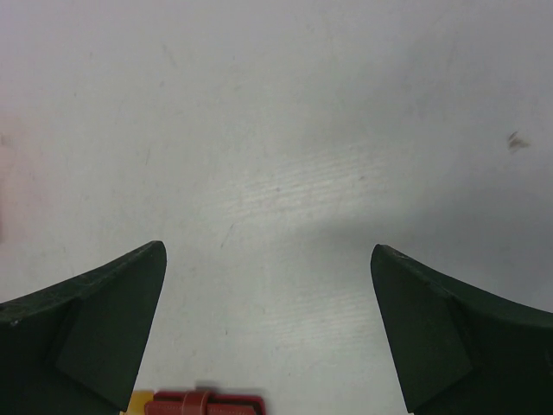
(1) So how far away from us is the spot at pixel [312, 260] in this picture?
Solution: 24.5 cm
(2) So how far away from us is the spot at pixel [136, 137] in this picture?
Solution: 29.5 cm
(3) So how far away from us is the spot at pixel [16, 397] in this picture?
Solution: 6.5 cm
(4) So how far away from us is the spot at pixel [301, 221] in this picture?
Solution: 24.7 cm
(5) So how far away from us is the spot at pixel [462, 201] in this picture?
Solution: 21.1 cm
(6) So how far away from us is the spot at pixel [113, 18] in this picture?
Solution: 30.0 cm
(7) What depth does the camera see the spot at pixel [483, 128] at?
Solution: 20.6 cm
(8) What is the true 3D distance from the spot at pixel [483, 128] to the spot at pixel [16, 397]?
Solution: 24.2 cm
